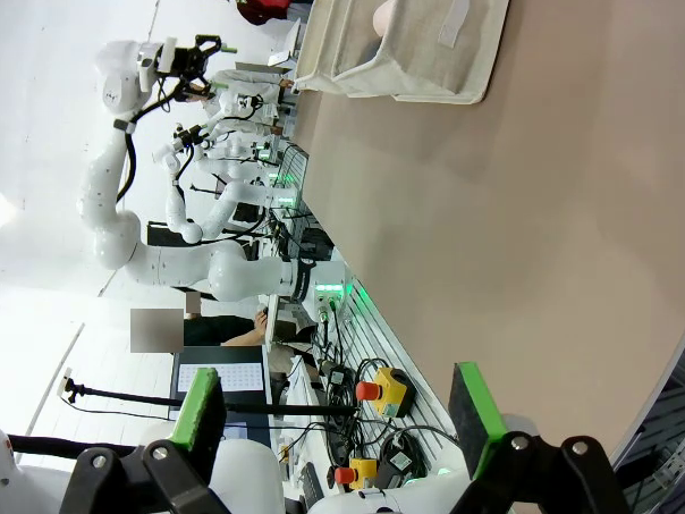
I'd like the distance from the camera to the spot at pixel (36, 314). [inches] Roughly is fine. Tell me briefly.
In this image, the depth of the spot at pixel (36, 314) is roughly 138 in.
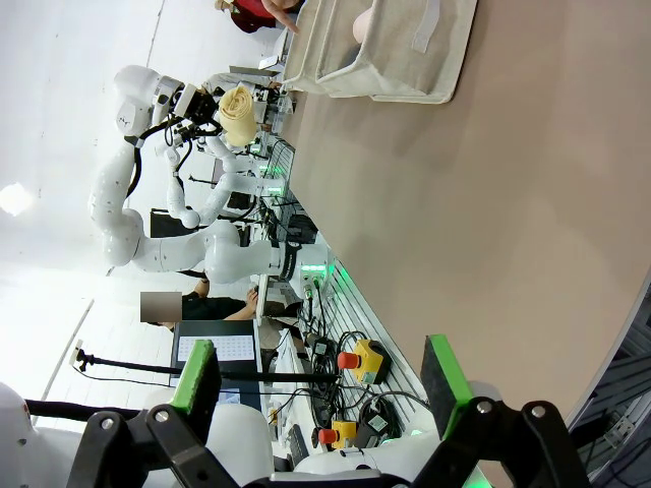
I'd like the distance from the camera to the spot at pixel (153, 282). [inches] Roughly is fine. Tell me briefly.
In this image, the depth of the spot at pixel (153, 282) is roughly 174 in.
